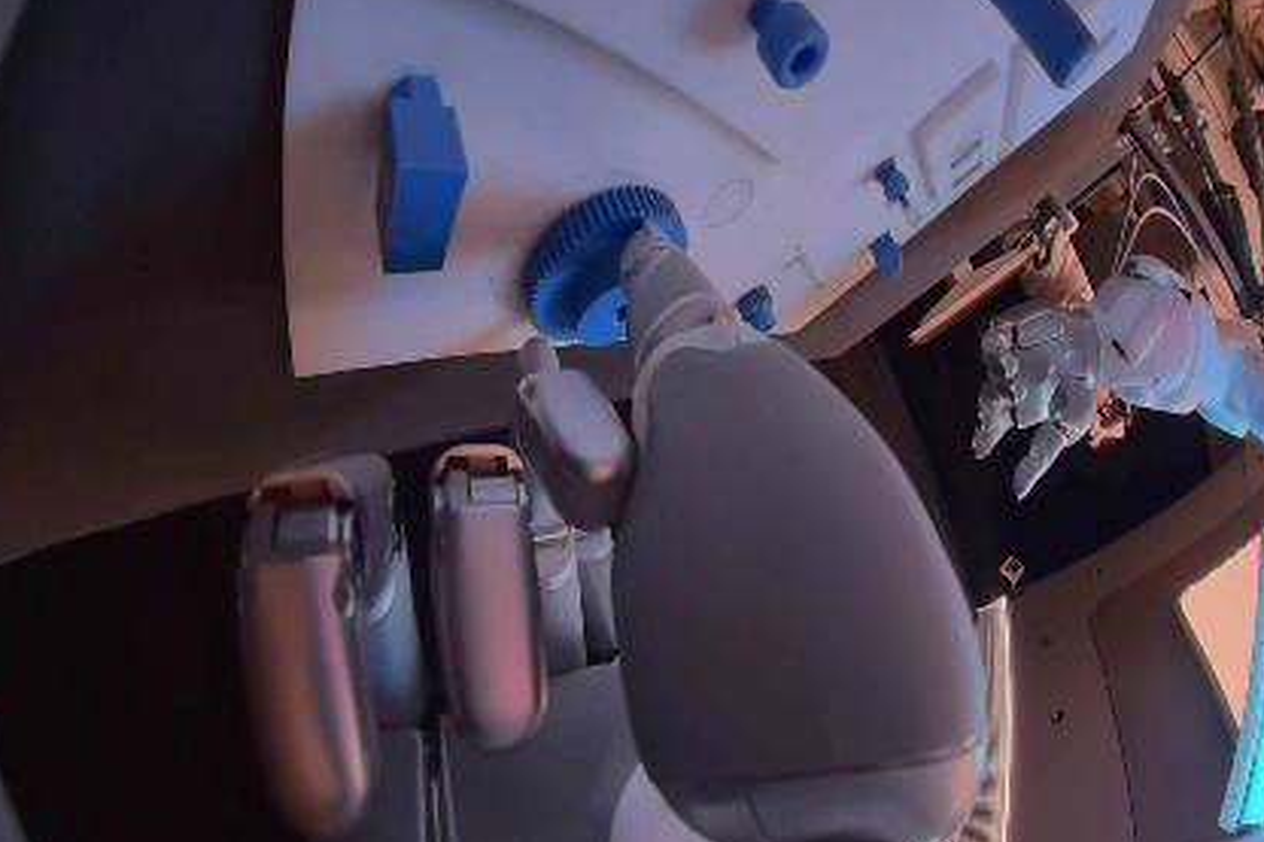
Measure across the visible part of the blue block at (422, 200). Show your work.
Real span ≈ 3.1 cm
Edges: (422, 77), (422, 269)
Span in pixels = 269 - 77 = 192 px
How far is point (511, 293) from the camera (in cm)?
14.0
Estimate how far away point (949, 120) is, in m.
0.14
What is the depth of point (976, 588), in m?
2.12
